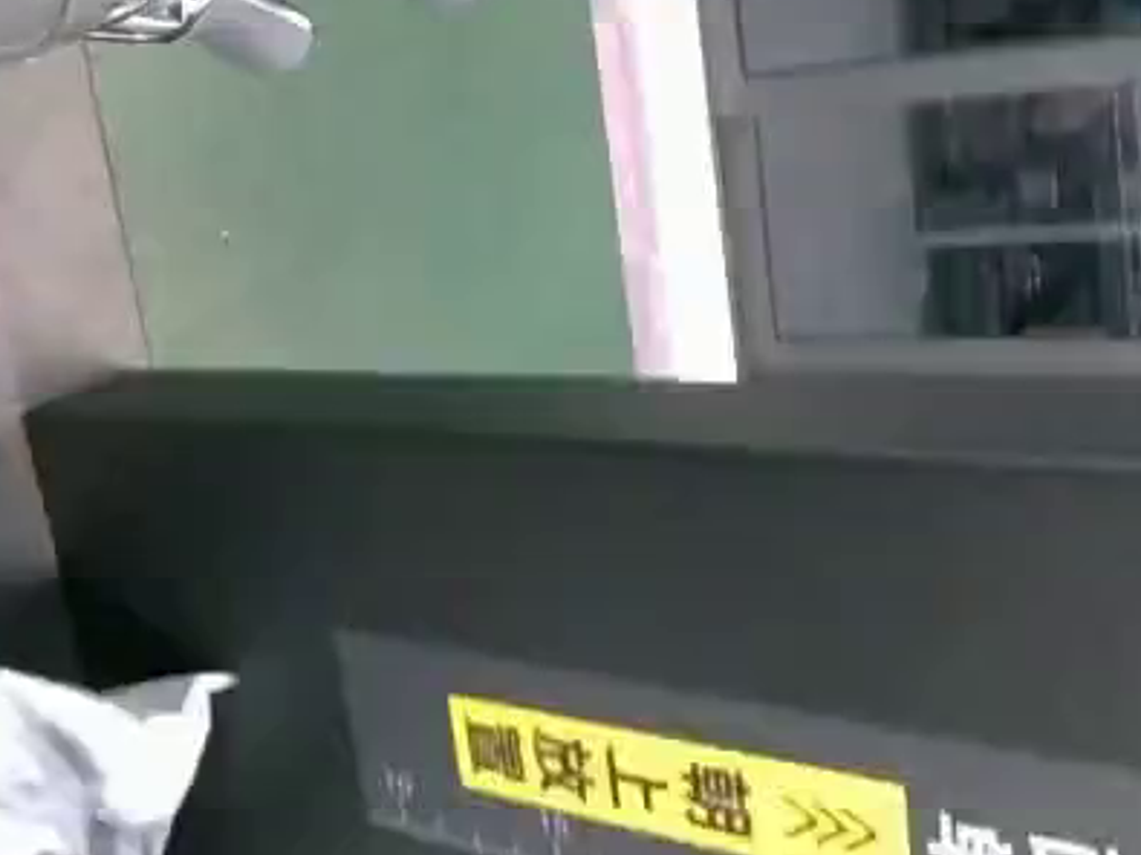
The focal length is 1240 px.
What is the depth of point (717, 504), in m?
0.214
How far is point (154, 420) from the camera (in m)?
0.289
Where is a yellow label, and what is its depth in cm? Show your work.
Position in the image: (758, 807)
Opposite edges: (458, 751), (909, 841)
Span in pixels = √((909 − 458)² + (841 − 751)²) = 460 px
Physical span ≈ 9.1 cm
Depth = focal length × physical span / span in pixels = 1240 × 9.1 / 460 = 24.5 cm
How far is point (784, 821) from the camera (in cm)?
22.2
